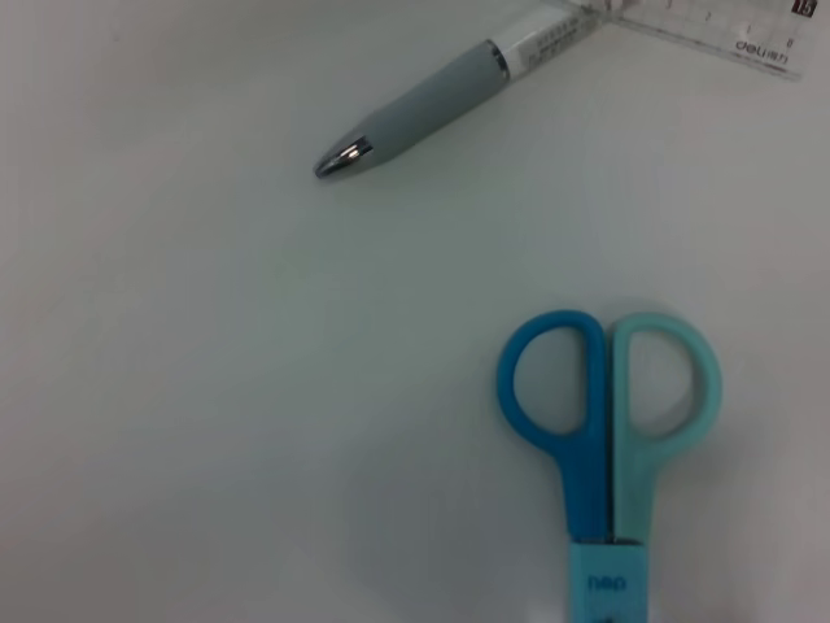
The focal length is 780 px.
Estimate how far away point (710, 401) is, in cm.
19.0
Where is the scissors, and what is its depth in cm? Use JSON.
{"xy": [610, 461], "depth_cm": 19.1}
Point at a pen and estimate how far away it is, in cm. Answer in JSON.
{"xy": [549, 29], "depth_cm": 20.0}
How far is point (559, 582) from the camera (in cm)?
19.0
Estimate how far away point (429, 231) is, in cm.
20.4
